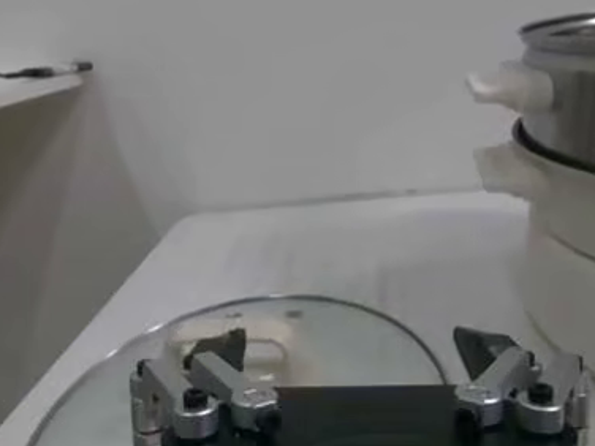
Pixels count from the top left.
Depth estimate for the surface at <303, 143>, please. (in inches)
Approximately 26.9 in
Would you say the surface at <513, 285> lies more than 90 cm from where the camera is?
No
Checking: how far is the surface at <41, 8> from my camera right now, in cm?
Approximately 65.8 cm
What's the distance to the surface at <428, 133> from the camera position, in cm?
Approximately 66.0 cm
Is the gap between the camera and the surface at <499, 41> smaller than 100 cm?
Yes
